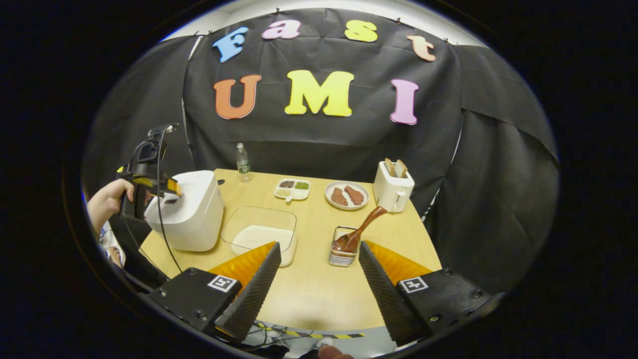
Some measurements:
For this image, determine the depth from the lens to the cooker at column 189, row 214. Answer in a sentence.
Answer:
It's about 30.7 centimeters away.
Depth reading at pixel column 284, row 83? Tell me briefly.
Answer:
70.7 centimeters or so.
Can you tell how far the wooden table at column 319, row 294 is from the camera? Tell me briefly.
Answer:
About 32.0 centimeters.
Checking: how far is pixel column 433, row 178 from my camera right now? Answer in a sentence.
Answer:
It's about 91.8 centimeters away.
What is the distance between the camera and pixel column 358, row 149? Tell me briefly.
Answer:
Close to 87.9 centimeters.
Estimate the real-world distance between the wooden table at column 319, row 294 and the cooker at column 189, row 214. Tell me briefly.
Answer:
Roughly 41.2 centimeters.
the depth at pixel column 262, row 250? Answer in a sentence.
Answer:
The depth is 12.1 centimeters.
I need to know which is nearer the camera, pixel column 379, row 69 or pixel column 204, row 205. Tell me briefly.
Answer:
Should be pixel column 204, row 205.
